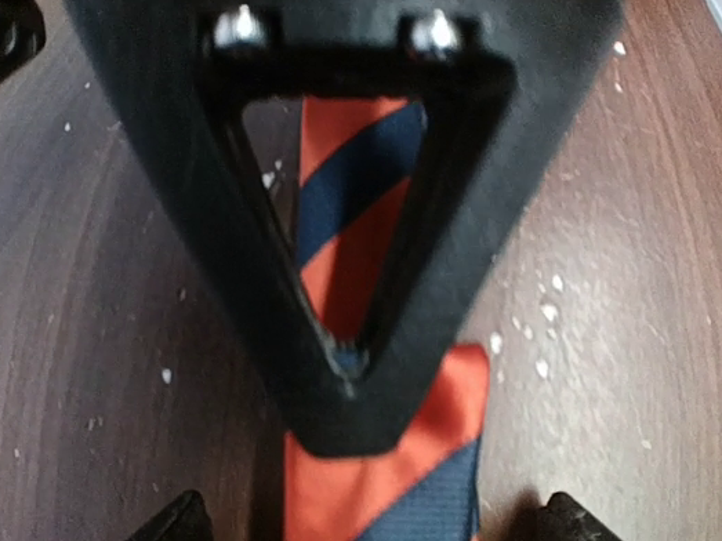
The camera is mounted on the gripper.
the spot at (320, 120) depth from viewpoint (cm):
10
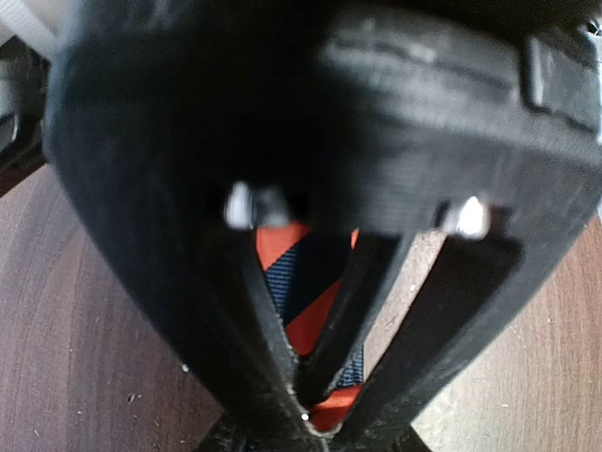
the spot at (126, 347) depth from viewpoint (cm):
11
